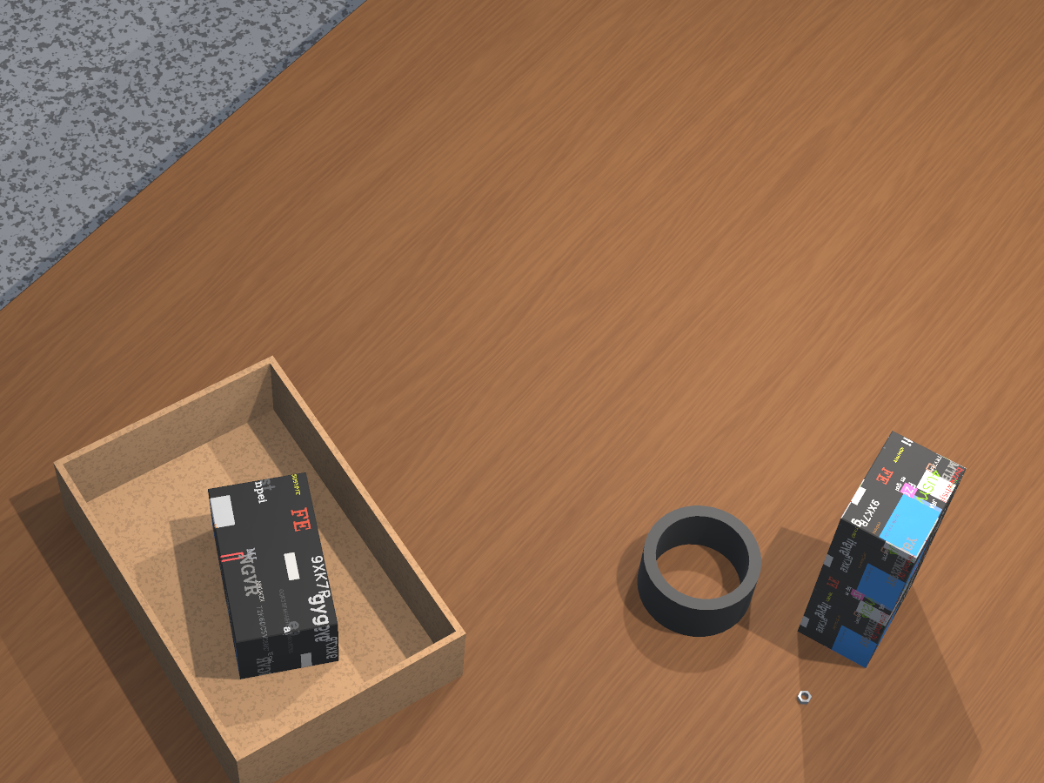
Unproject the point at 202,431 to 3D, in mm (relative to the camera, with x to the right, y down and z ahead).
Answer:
(-268, 33, 1751)

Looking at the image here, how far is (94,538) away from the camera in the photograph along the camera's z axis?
5.447 feet

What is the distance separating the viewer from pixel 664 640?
1.698 metres

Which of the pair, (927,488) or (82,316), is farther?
(82,316)

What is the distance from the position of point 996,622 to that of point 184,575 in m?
0.669

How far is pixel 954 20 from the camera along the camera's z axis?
2093mm

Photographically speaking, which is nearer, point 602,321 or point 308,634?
point 308,634

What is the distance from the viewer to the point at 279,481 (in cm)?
167.7

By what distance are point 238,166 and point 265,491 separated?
1.299 ft

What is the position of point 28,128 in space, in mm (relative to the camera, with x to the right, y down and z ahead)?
(-725, -386, 3068)

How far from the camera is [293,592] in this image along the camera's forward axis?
1.624 m

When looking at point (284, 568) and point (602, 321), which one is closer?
point (284, 568)

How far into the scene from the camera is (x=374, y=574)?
1711mm

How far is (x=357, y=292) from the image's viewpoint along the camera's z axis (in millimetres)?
1867

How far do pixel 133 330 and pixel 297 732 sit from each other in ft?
1.454

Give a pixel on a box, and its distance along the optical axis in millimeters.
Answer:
(274,575), 1631 millimeters

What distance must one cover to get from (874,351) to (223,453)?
1.914ft

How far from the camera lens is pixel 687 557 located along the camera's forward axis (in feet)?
5.714
